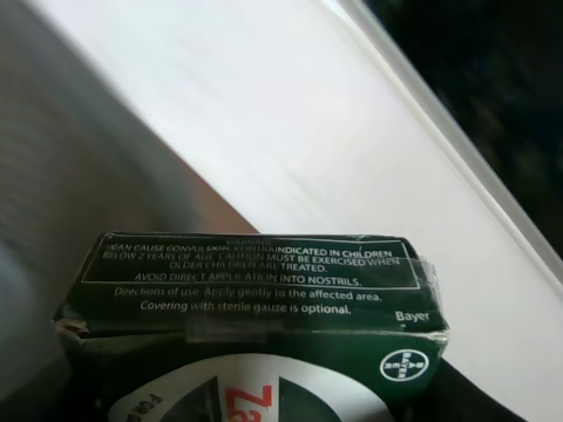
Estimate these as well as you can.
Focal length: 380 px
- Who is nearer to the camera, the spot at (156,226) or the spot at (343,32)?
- the spot at (343,32)
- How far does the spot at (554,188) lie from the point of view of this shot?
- 550 mm
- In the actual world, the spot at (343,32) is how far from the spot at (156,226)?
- 373 mm
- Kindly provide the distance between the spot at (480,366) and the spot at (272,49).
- 721 mm
